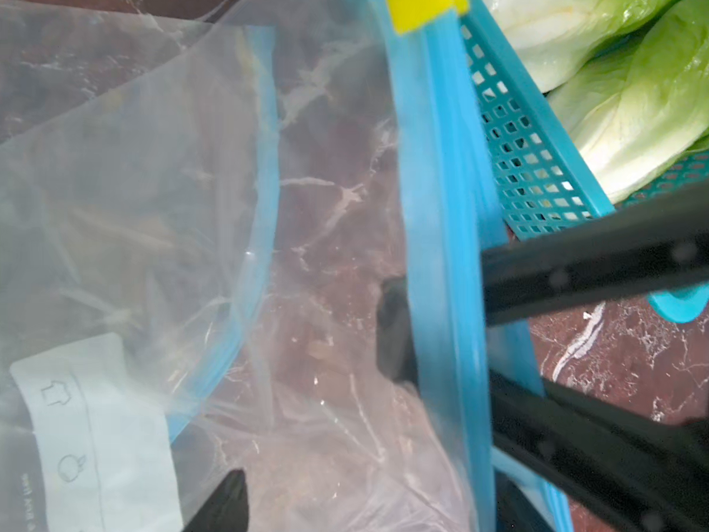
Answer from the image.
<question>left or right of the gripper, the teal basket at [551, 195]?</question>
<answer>Right</answer>
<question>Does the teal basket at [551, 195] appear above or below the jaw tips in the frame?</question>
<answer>Above</answer>
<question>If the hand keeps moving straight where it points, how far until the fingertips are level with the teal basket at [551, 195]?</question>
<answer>Roughly 0.155 metres</answer>
